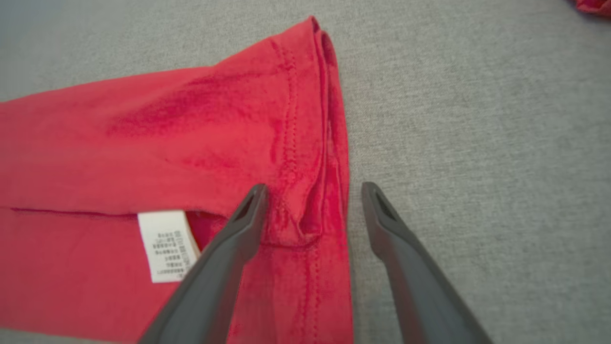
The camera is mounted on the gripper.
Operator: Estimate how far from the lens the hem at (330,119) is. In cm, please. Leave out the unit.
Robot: 11.4
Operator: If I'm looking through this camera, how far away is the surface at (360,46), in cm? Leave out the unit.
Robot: 13.1
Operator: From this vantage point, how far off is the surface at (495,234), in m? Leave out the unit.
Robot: 0.088
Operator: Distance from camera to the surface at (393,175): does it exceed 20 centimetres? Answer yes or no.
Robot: No
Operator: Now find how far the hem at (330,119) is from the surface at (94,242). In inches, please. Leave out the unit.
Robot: 5.4
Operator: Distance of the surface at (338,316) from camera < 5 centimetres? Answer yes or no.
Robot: No
